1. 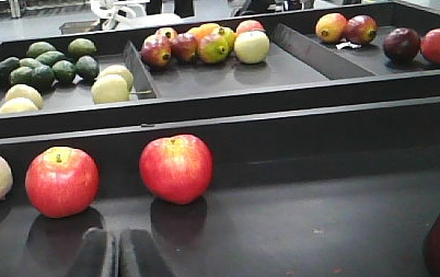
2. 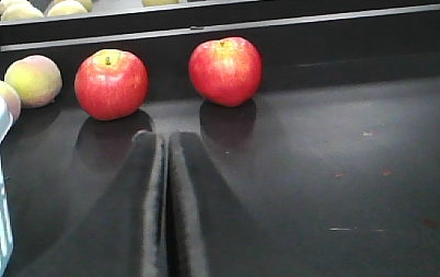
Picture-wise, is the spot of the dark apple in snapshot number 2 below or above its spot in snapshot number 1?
above
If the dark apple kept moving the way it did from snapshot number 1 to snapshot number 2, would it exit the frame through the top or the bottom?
the top
